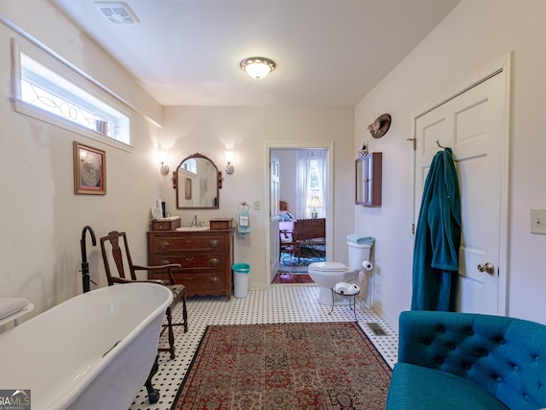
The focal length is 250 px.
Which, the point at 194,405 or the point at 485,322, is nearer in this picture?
the point at 485,322

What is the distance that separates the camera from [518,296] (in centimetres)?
123

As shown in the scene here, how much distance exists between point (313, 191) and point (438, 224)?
5083mm

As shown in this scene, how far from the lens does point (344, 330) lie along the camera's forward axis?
2354 mm

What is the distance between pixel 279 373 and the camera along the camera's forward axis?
179 centimetres

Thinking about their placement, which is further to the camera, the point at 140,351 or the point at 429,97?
the point at 429,97

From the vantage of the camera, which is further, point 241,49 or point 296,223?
point 296,223

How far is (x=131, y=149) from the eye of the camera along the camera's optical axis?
2.69 m

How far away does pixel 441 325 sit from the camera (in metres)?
1.20

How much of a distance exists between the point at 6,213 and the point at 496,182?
105 inches

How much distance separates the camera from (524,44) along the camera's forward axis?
1.19 meters

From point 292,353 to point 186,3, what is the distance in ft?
8.61

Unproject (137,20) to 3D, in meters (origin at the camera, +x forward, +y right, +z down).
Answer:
(1.77, -0.95, -1.29)

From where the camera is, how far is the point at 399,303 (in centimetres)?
233

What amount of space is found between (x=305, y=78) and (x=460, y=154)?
1.68 m

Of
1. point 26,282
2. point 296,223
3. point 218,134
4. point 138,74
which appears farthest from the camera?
point 296,223

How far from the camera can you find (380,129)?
2.62m

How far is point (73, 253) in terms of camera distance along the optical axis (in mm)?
1876

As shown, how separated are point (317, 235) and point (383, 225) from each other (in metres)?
2.46

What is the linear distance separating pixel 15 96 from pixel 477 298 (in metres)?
2.92

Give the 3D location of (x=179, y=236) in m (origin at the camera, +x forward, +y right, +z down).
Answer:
(3.03, -1.12, 0.38)

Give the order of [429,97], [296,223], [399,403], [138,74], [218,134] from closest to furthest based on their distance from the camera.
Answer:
[399,403], [429,97], [138,74], [218,134], [296,223]

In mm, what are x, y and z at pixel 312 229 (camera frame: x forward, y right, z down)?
(5028, 798, 502)
